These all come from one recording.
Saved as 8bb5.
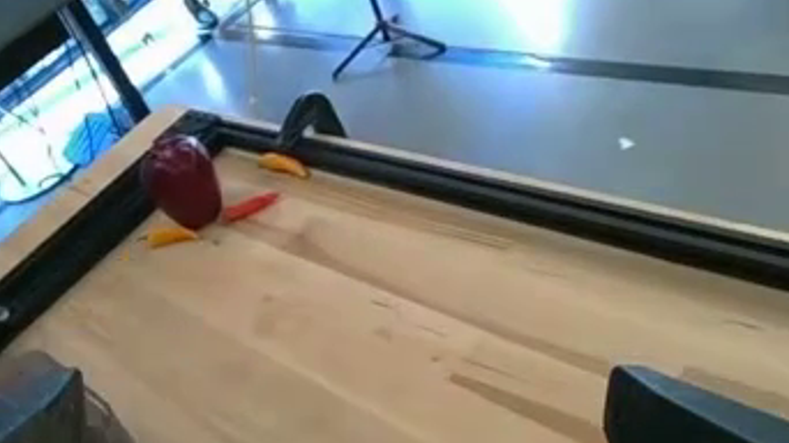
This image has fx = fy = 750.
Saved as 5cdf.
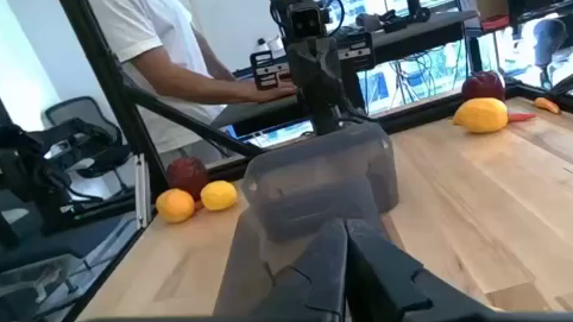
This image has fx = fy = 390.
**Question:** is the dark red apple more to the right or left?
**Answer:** right

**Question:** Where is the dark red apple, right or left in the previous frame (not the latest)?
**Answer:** left

